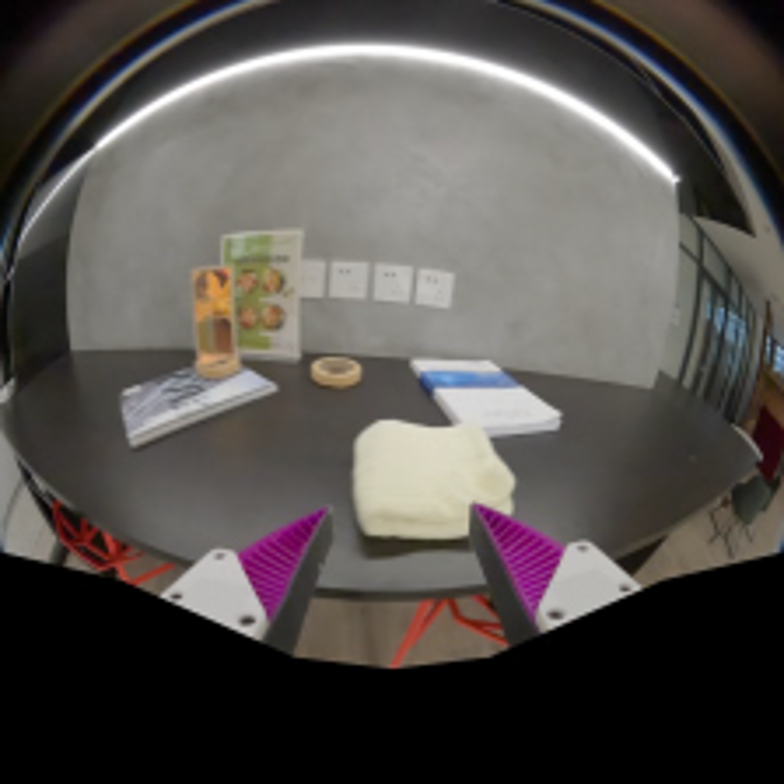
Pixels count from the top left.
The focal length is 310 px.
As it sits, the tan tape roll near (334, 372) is 2.8 centimeters tall.
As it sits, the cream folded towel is 4.3 centimeters tall.
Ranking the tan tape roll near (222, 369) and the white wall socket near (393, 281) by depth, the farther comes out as the white wall socket.
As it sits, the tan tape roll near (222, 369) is 3.2 centimeters tall.
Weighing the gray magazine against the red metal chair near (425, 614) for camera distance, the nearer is the gray magazine.
